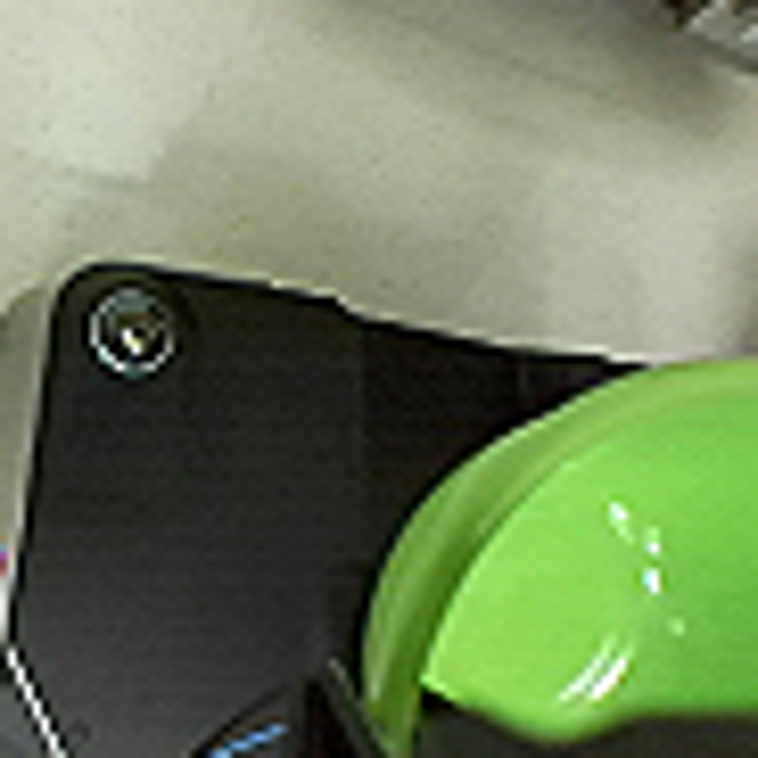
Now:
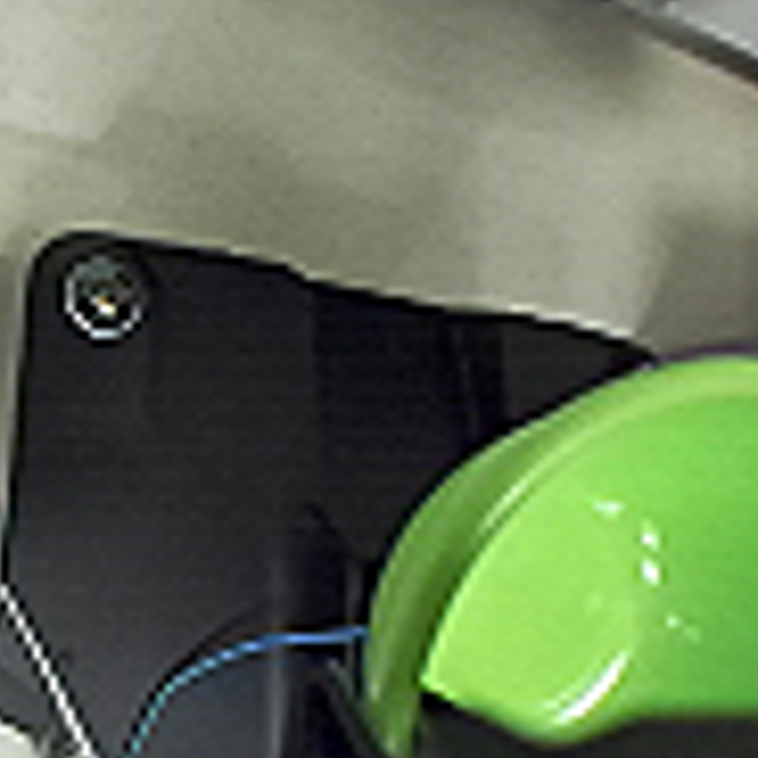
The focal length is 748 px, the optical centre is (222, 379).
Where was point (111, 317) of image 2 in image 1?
[140, 352]
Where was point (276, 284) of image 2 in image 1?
[320, 318]
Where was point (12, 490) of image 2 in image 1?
[24, 542]
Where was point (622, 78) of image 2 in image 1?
[699, 109]
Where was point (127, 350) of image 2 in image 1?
[156, 388]
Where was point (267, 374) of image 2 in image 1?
[311, 418]
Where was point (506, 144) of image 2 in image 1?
[574, 178]
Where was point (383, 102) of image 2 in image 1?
[440, 135]
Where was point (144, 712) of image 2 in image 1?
out of view
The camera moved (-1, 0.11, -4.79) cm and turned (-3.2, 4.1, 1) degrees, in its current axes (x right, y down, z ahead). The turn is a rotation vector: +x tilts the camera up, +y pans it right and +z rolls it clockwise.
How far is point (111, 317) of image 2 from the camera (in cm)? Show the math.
Match in image 1: (140, 352)
Lens distortion: small
Without the rotation = (140, 352) rotated by (3.2, -4.1, -1) degrees = (84, 311)
Shift in x = 84 − 111 = -27 px
Pixels from centre = 84 − 222 = -138 px
Depth = (focal length × move right − pixels from centre × move ahead) ÷ shift = (748 × (-1) − (-138) × (-4.79)) ÷ (-27) = (-748 − 661.02) ÷ (-27) = -1409.02 ÷ (-27) = 52.2 cm
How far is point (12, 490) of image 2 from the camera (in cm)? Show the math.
Match in image 1: (24, 542)
Lens distortion: small
Without the rotation = (24, 542) rotated by (3.2, -4.1, -1) degrees = (-29, 506)
Shift in x = -29 − 12 = -41 px
Pixels from centre = -29 − 222 = -251 px
Depth = (focal length × move right − pixels from centre × move ahead) ÷ shift = (748 × (-1) − (-251) × (-4.79)) ÷ (-41) = (-748 − 1202.29) ÷ (-41) = -1950.29 ÷ (-41) = 47.6 cm
